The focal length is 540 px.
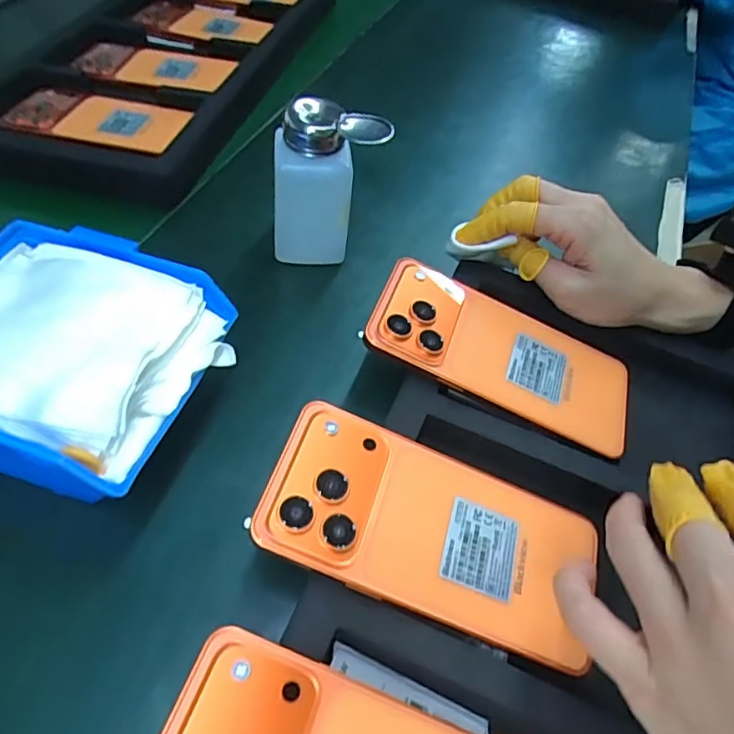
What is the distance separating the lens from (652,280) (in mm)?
331

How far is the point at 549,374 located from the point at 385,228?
18.7 cm

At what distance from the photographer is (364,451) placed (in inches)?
10.39

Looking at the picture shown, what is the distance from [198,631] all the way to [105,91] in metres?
0.471

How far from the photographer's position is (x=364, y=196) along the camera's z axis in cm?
43.9

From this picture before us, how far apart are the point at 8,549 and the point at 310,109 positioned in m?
0.289

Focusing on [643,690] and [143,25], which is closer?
[643,690]

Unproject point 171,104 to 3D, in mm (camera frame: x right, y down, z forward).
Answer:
(-173, -232, 480)

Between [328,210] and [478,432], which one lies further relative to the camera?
[328,210]

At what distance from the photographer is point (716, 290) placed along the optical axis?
1.101 feet

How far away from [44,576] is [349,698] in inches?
6.00

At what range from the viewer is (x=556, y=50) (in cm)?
66.4

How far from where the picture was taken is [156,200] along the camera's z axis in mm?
430

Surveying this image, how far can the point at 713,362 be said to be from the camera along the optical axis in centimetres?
34.4

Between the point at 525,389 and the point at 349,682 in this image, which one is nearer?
the point at 349,682

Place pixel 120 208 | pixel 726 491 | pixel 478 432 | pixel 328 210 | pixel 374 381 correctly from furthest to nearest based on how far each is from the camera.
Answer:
pixel 120 208 > pixel 328 210 > pixel 374 381 > pixel 478 432 > pixel 726 491

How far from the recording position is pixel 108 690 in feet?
0.761

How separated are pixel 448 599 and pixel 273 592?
8.1 centimetres

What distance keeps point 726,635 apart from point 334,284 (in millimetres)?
302

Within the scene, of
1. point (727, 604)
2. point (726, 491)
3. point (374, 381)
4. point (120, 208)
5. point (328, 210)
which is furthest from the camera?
point (120, 208)

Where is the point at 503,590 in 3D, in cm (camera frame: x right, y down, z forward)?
(6.2, 10.3, 24.8)

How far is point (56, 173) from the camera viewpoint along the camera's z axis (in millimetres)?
427

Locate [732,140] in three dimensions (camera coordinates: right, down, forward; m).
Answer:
(0.612, -0.379, 0.908)
